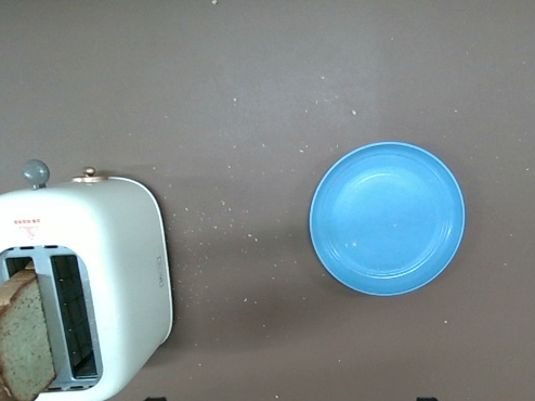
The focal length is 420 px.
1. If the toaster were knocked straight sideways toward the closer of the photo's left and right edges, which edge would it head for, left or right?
left
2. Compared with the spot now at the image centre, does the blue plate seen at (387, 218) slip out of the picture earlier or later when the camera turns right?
later
